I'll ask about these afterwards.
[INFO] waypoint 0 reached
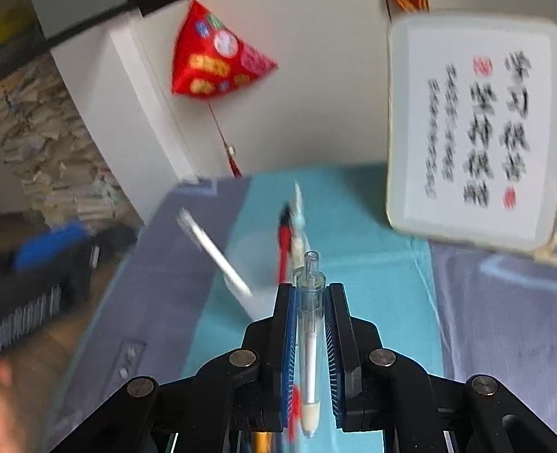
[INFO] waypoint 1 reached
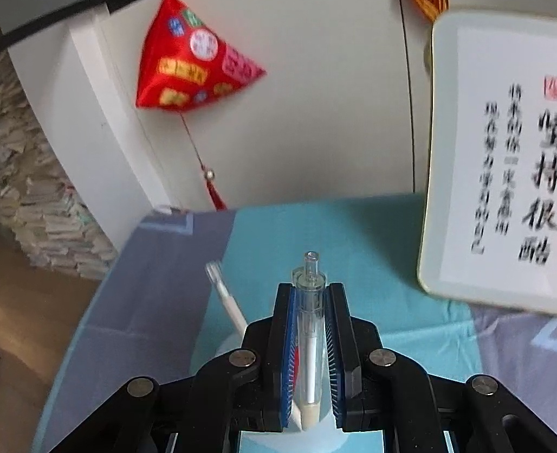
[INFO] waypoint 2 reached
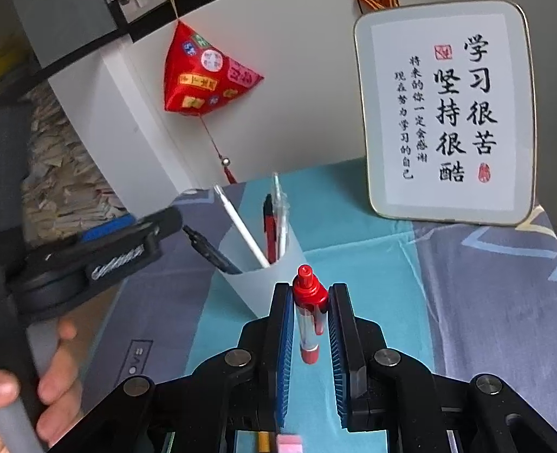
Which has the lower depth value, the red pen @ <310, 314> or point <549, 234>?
the red pen @ <310, 314>
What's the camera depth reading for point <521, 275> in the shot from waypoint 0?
26.8 centimeters
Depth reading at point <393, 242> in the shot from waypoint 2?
35.4 centimeters
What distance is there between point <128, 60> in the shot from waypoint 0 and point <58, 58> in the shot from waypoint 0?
23.0 centimeters
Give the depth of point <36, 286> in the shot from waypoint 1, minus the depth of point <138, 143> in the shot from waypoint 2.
55.4 centimeters
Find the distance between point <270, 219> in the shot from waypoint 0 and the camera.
44.9 centimeters
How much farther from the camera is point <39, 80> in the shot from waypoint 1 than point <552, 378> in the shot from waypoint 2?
34.0 centimeters
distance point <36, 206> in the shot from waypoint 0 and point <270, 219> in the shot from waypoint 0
155.5 centimeters
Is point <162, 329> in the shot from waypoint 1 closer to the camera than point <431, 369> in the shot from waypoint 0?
no
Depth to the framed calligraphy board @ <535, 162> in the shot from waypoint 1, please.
19.1 centimeters
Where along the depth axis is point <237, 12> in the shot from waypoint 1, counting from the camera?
43.8 centimeters
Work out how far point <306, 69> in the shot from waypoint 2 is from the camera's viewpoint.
61.1 centimeters
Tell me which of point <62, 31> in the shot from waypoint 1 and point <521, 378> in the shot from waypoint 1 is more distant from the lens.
point <62, 31> in the shot from waypoint 1
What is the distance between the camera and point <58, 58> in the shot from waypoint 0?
62.5 centimeters
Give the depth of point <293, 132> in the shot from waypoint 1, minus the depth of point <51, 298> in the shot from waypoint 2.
46.0 centimeters
